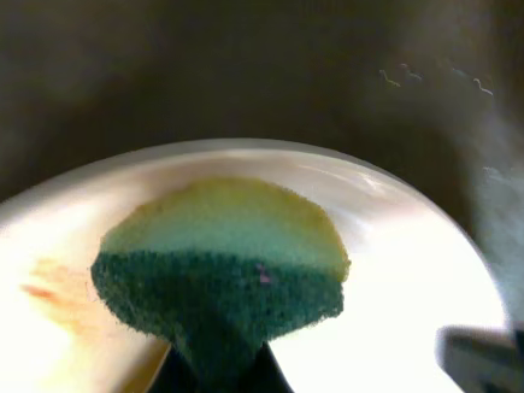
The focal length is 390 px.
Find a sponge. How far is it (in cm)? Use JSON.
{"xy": [223, 263], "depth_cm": 7.5}
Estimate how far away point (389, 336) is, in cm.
12.8
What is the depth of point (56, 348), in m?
0.102
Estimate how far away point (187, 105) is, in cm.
10.2
